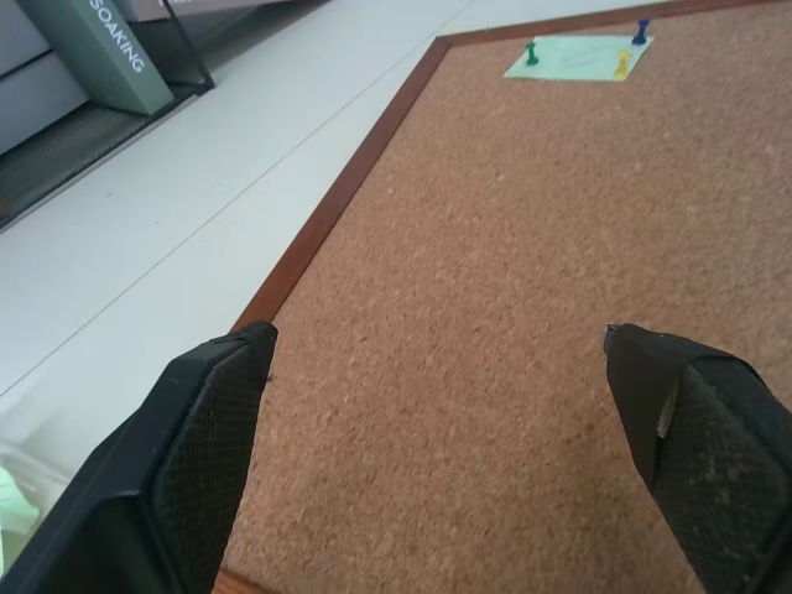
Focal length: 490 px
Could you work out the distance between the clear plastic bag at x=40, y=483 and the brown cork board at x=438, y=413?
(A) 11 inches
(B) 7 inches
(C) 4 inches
B
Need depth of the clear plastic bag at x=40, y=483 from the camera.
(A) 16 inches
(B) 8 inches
B
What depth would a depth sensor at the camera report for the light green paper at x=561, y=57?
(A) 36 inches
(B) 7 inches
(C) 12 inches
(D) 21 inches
C
